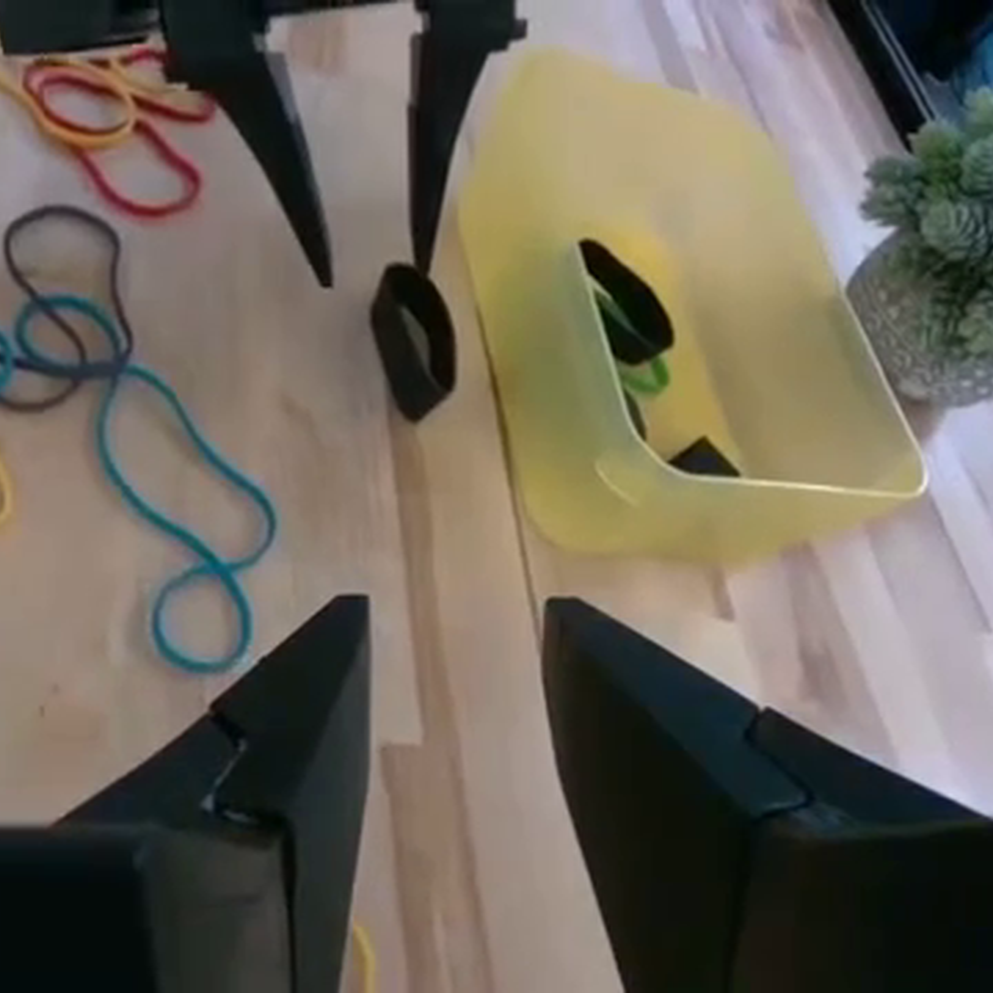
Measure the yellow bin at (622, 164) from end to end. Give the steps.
Physical size ≈ 20.0 cm
Opposite edges: (526, 60), (758, 554)
Size in the image = √((758 − 526)² + (554 − 60)²) = 546 px
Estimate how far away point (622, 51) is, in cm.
50.2
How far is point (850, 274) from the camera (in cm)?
48.1
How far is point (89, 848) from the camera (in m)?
0.03
